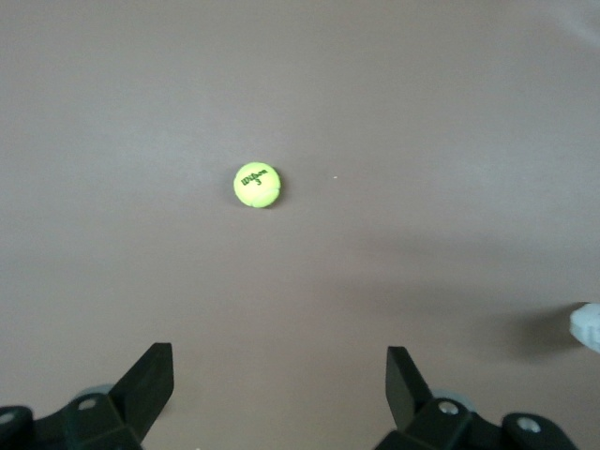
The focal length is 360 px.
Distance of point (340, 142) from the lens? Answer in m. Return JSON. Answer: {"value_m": 0.580}
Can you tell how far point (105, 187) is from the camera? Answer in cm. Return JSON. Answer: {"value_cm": 59.3}
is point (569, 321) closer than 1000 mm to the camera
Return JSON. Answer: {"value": true}
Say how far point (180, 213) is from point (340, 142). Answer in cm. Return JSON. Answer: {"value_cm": 28.5}
